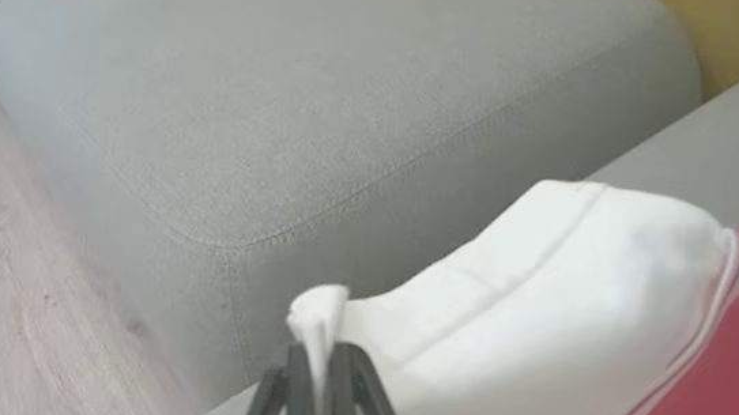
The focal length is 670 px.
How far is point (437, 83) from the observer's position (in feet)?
1.967

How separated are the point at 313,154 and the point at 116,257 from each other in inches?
10.23

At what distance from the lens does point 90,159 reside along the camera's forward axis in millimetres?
677

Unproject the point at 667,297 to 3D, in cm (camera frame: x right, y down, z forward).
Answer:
(6.7, 2.0, 15.3)

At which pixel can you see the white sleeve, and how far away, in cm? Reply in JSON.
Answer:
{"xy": [549, 319], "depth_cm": 14.7}

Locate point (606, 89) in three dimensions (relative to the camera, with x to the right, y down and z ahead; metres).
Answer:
(0.210, -0.104, 0.632)

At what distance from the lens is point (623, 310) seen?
148mm

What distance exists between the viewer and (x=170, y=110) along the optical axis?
64.9 cm

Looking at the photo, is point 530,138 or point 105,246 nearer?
point 530,138

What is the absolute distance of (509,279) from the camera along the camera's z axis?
15.8cm

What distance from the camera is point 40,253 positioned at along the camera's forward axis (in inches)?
46.07

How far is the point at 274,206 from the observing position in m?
0.513

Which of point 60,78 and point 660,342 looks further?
point 60,78

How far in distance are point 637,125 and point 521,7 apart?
0.521ft

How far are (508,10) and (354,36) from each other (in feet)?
0.491

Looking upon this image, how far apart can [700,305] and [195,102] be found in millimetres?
559

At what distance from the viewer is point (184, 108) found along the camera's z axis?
0.644 metres
